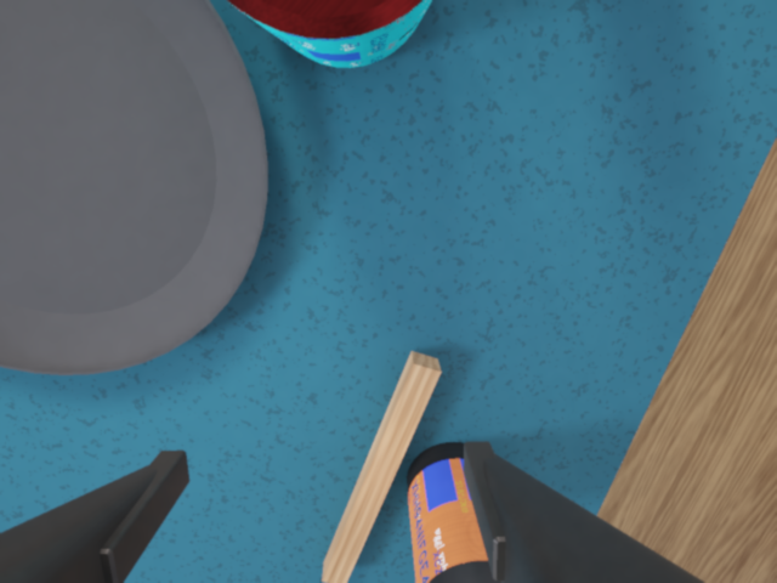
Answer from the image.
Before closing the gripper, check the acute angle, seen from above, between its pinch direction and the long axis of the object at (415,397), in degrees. 69 degrees
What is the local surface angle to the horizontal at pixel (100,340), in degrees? 25 degrees
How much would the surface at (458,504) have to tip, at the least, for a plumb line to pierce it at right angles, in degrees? 90 degrees
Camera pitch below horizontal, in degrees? 69 degrees
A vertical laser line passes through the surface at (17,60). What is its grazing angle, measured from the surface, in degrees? 90 degrees
